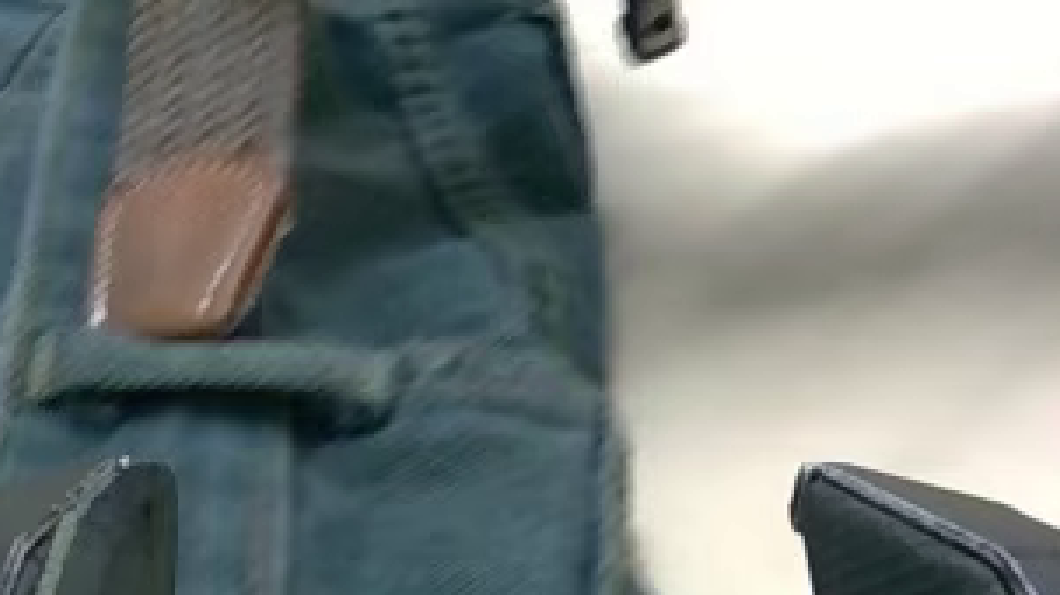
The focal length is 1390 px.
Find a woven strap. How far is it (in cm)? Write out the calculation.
Pixel: (215, 47)
Opposite edges: (129, 51), (300, 67)
Size in the image = √((300 - 129)² + (67 - 51)²) = 172 px
Real size ≈ 3.1 cm
Depth = focal length · real size / size in the image = 1390 · 3.1 / 172 = 25.1 cm
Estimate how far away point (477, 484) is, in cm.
19.2
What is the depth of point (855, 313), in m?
0.256
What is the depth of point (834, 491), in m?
0.092
